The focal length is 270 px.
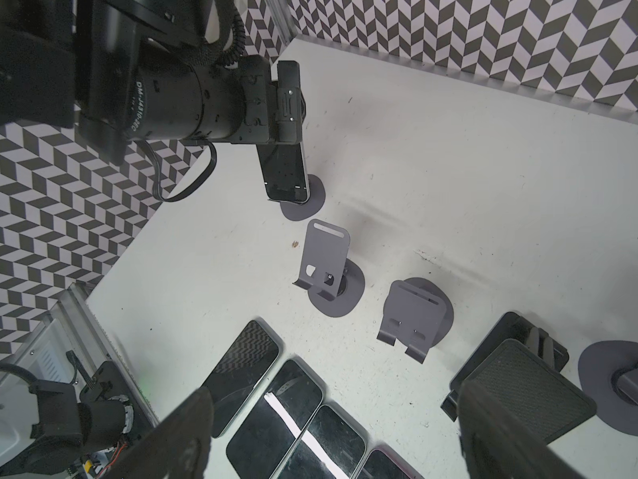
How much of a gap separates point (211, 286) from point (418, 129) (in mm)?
430

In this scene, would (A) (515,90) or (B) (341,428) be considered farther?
(A) (515,90)

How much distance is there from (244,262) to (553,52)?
1.743 ft

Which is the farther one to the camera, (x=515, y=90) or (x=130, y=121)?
(x=515, y=90)

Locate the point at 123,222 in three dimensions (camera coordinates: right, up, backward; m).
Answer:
(-0.430, 0.032, -0.597)

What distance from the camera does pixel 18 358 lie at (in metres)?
0.537

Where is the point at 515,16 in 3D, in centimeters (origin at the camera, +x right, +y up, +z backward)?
(26.4, 28.2, -36.7)

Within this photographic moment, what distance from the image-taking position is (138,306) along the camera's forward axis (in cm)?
49.2

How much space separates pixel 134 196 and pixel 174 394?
40.5 centimetres

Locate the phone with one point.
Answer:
(285,172)

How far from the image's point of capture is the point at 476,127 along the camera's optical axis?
41.9 cm

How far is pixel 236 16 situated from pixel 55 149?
1.479ft

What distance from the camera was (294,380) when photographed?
349mm

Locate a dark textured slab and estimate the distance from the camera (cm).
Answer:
(528, 386), 20.5 cm

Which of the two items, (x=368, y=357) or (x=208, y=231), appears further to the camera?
(x=208, y=231)

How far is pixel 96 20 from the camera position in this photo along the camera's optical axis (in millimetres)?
146

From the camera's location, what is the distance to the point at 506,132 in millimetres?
400

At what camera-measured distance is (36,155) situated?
17.92 inches

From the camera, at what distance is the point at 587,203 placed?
330mm
